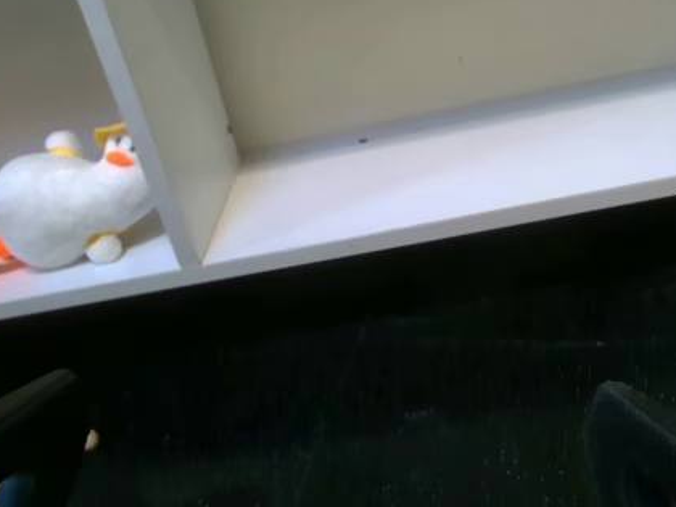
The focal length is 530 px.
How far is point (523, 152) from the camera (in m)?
0.370
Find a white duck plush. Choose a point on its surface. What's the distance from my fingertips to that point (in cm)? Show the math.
Where the fingertips would meet: at (338, 384), depth ~ 9.9 cm
White duck plush: at (66, 201), depth ~ 33.3 cm
Ahead = object depth - fingertip depth = 33.3 - 9.9 = 23.4 cm
Right of the fingertips ~ -17.1 cm
Down from the fingertips ~ -4.3 cm
Distance = sqrt(ahead**2 + right**2 + down**2) = sqrt(23.4**2 + (-17.1)**2 + (-4.3)**2) = 29.3 cm
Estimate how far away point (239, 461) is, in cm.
29.9
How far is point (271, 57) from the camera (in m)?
0.449
